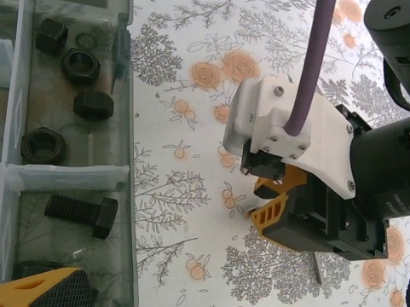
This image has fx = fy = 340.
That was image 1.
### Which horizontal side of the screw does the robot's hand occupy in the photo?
right

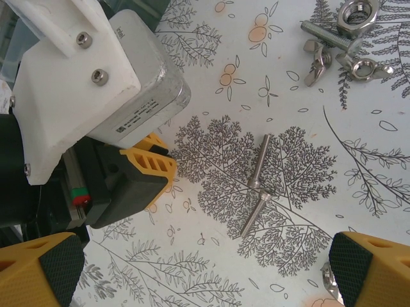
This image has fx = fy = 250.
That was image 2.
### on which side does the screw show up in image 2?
right

